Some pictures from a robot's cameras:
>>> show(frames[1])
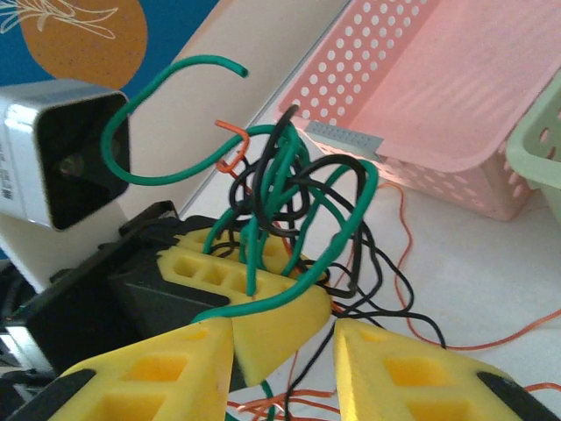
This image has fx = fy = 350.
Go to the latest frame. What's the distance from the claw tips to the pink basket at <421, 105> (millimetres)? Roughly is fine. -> 288
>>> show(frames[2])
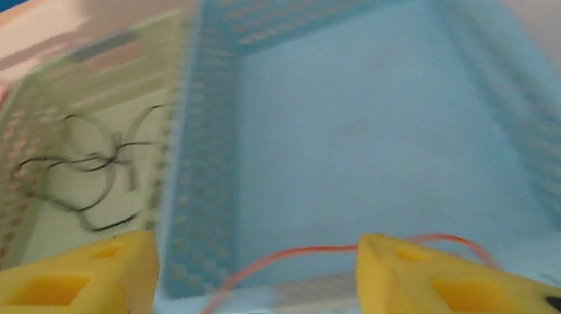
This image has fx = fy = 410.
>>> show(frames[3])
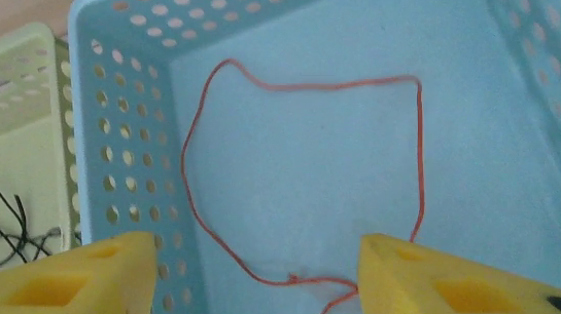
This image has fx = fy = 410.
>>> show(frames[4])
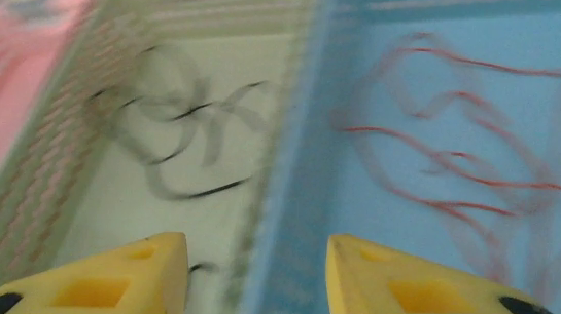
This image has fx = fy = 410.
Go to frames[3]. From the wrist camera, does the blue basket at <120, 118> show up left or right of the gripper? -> left
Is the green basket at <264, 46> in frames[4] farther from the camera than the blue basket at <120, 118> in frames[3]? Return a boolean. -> True
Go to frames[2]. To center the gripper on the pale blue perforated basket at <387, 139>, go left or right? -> right
